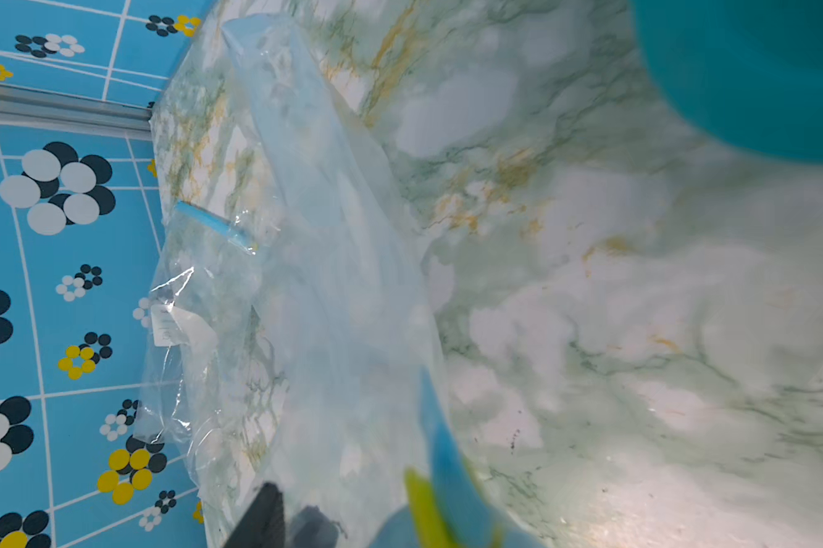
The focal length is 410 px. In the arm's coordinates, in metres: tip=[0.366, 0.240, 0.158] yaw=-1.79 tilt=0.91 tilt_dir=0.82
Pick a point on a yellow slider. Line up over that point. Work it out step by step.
Yellow slider: pixel (442, 539)
Where the gripper would land: (593, 377)
Offset right in the image ≈ 0.026 m, after correcting for the viewing angle (in raw pixels, the point is left of the landing spot)
Offset up in the image ≈ 0.007 m, after correcting for the viewing angle (in raw pixels, the point is below the landing spot)
Image right, in the arm's axes = (cos(yaw), sin(yaw)) = (cos(-1.79), sin(-1.79)) = (-0.217, -0.976)
Image up, in the arm's axes = (-sin(yaw), cos(yaw)) = (0.976, -0.217)
Move = offset right × image right + offset up × image up = 0.026 × (-0.217, -0.976) + 0.007 × (0.976, -0.217) = (0.001, -0.027) m
New position = tip + move = (0.366, 0.240) + (0.001, -0.027) = (0.367, 0.213) m
Length of the move = √(0.001² + (-0.027)²) = 0.027 m
Already lined up (within 0.02 m)? 0.027 ≥ 0.02, so no
